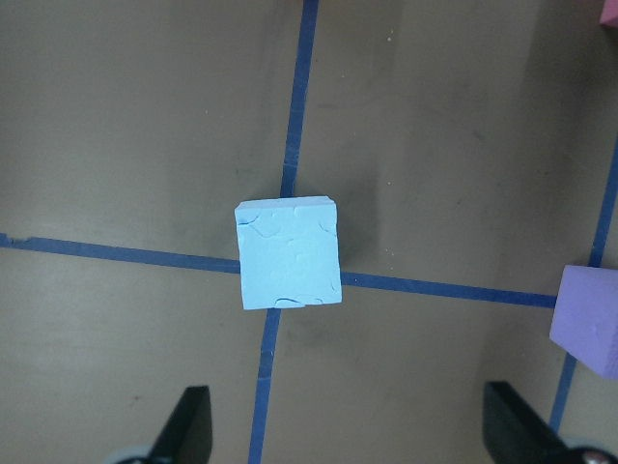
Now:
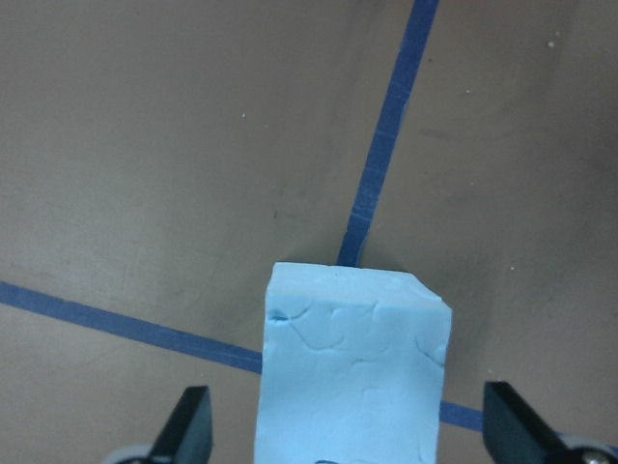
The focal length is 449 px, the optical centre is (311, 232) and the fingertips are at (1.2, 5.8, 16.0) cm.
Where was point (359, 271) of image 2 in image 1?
[293, 198]
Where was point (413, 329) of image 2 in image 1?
[317, 217]
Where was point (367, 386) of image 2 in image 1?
[297, 253]
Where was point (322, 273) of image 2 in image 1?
[269, 201]
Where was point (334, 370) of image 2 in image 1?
[278, 246]
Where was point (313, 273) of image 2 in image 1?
[263, 201]
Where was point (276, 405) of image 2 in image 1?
[249, 271]
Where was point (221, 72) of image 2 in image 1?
[187, 87]
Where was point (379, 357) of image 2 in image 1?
[301, 236]
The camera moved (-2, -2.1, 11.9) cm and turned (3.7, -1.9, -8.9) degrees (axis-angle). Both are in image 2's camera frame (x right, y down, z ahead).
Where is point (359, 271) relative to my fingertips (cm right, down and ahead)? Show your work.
Same point in image 1: (293, 198)
Lens distortion: small
With the camera's turn undone = (293, 198) rotated by (-3.7, 1.9, 8.9) degrees = (311, 226)
Parallax in x = 311 - 359 = -48 px
Pixels from centre = 311 - 311 = 0 px
Depth = (focal length * move right - pixels from centre * move ahead) / parallax = (449 * (-2) - 0 * 11.9) / (-48) = (-898 - 0) / (-48) = -898 / (-48) = 18.7 cm
Right of the camera = (x - centre x) * depth / focal length = (359 - 311) * 18.7 / 449 = 2.0 cm
Down from the camera = (y - centre y) * depth / focal length = (271 - 232) * 18.7 / 449 = 1.6 cm
From the fingertips = (right, down, depth) - fingertips = (2.0, 1.6, 18.7) - (1.2, 5.8, 16.0) = (0.8, -4.2, 2.7) cm
Would the fingertips close on that exact spot? no
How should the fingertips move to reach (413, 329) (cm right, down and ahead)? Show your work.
Same point in image 1: (317, 217)
Lens distortion: small
With the camera's turn undone = (317, 217) rotated by (-3.7, 1.9, 8.9) degrees = (332, 248)
Parallax in x = 332 - 413 = -81 px
Pixels from centre = 332 - 311 = 21 px
Depth = (focal length * move right - pixels from centre * move ahead) / parallax = (449 * (-2) - 21 * 11.9) / (-81) = (-898 - 249.9) / (-81) = -1147.9 / (-81) = 14.2 cm
Right of the camera = (x - centre x) * depth / focal length = (413 - 311) * 14.2 / 449 = 3.2 cm
Down from the camera = (y - centre y) * depth / focal length = (329 - 232) * 14.2 / 449 = 3.1 cm
From the fingertips = (right, down, depth) - fingertips = (3.2, 3.1, 14.2) - (1.2, 5.8, 16.0) = (2.0, -2.7, -1.8) cm
Would the fingertips close on that exact spot? no
